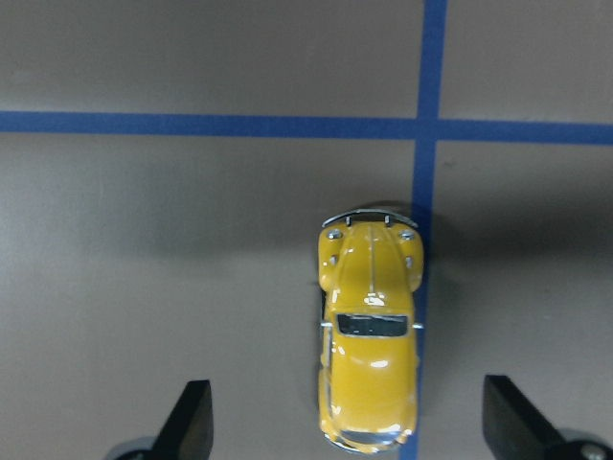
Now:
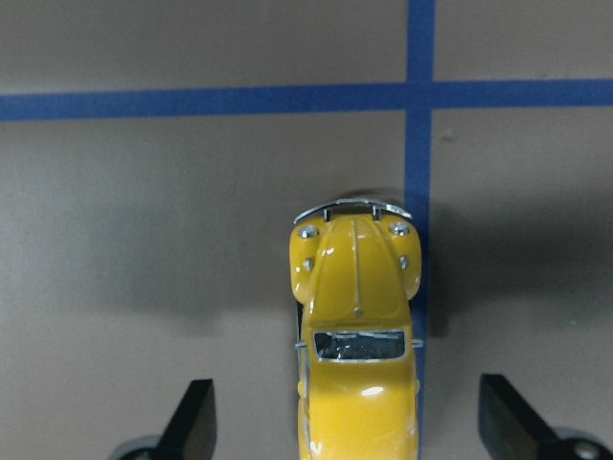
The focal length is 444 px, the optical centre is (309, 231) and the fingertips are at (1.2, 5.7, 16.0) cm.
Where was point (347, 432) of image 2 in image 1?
[360, 396]
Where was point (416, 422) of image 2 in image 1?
[415, 392]
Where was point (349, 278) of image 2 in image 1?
[365, 272]
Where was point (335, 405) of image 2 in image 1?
[351, 373]
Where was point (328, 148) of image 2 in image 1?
[351, 167]
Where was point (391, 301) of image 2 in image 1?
[398, 292]
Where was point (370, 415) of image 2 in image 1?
[379, 383]
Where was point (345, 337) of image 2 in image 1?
[360, 318]
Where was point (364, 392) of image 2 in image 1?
[374, 363]
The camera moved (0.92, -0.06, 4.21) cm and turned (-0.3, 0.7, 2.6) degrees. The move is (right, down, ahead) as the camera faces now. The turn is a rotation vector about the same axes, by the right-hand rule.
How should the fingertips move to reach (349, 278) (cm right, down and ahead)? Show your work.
In image 1: (365, 272)
Lens distortion: small
With the camera's turn undone = (365, 272) rotated by (0.3, -0.7, -2.6) degrees = (361, 267)
Parallax in x = 361 - 349 = 12 px
Pixels from centre = 361 - 309 = 52 px
Depth = (focal length * move right - pixels from centre * move ahead) / parallax = (444 * 0.92 - 52 * 4.21) / 12 = (408.48 - 218.92) / 12 = 189.56 / 12 = 15.8 cm
Right of the camera = (x - centre x) * depth / focal length = (349 - 309) * 15.8 / 444 = 1.4 cm
Down from the camera = (y - centre y) * depth / focal length = (278 - 231) * 15.8 / 444 = 1.7 cm
Offset = (right, down, depth) - fingertips = (1.4, 1.7, 15.8) - (1.2, 5.7, 16.0) = (0.2, -4.0, -0.2) cm
If I closed now, would that point be between the fingertips? no
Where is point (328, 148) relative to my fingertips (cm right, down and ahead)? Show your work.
In image 1: (351, 167)
Lens distortion: small
With the camera's turn undone = (351, 167) rotated by (0.3, -0.7, -2.6) degrees = (343, 163)
Parallax in x = 343 - 328 = 15 px
Pixels from centre = 343 - 309 = 34 px
Depth = (focal length * move right - pixels from centre * move ahead) / parallax = (444 * 0.92 - 34 * 4.21) / 15 = (408.48 - 143.14) / 15 = 265.34 / 15 = 17.7 cm
Right of the camera = (x - centre x) * depth / focal length = (328 - 309) * 17.7 / 444 = 0.8 cm
Down from the camera = (y - centre y) * depth / focal length = (148 - 231) * 17.7 / 444 = -3.3 cm
Offset = (right, down, depth) - fingertips = (0.8, -3.3, 17.7) - (1.2, 5.7, 16.0) = (-0.4, -9.0, 1.7) cm
If I closed now, would that point be between the fingertips? no
